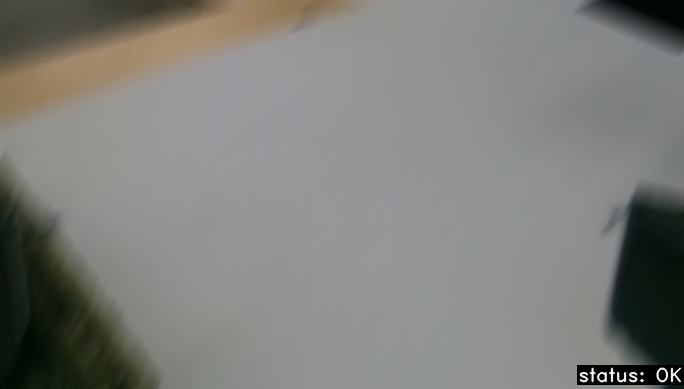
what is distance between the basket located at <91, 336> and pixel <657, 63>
About 57.7 centimetres apart.
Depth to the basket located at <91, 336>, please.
The depth is 15.6 centimetres.
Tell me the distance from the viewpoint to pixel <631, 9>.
Maybe 130.7 centimetres.
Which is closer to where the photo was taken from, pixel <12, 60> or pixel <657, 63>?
Pixel <657, 63> is nearer the lens.
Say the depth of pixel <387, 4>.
Approximately 60.4 centimetres.
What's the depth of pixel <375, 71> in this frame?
It's roughly 50.4 centimetres from the lens.
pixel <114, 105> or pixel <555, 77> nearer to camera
Pixel <114, 105> is nearer the lens.
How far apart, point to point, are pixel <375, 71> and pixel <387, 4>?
That's roughly 13.3 centimetres.
